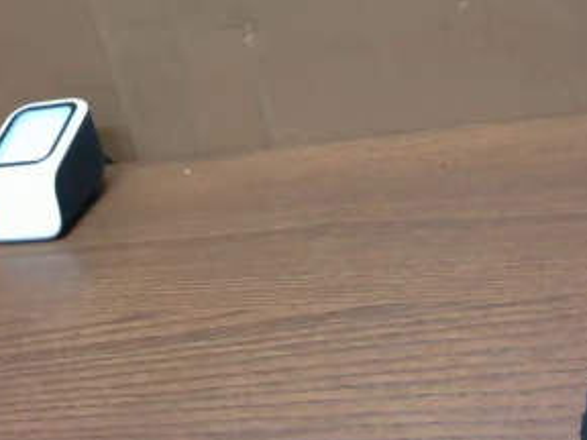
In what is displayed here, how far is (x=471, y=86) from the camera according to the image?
592 mm

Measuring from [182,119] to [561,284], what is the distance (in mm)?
404

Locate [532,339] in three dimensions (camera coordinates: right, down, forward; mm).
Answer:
(128, 63, 364)

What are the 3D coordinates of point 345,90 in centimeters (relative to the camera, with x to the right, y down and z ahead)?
(4.9, -12.2, 61.6)

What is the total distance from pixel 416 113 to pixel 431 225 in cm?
17.0

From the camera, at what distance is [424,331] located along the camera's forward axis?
0.39m

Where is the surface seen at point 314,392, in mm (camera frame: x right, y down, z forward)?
(11, 91, 361)

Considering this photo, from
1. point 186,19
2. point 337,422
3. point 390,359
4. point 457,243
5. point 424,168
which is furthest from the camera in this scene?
point 186,19

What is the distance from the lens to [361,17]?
0.58m

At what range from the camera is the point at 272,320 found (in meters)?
0.42

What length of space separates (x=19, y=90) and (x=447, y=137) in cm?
44.2

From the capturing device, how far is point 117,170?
26.94 inches

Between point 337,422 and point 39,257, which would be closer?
point 337,422

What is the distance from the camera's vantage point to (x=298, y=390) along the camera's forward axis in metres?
0.36

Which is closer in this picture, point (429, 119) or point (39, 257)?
point (39, 257)

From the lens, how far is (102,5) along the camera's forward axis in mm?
614

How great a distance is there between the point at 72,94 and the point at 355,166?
0.31 meters

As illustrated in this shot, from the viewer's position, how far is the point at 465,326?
381 millimetres

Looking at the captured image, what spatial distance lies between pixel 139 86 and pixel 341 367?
397 millimetres

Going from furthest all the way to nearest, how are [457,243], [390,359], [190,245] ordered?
[190,245]
[457,243]
[390,359]

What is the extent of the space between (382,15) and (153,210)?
0.872 ft

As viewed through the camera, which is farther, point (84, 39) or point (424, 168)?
point (84, 39)

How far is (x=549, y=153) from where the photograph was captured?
0.54m
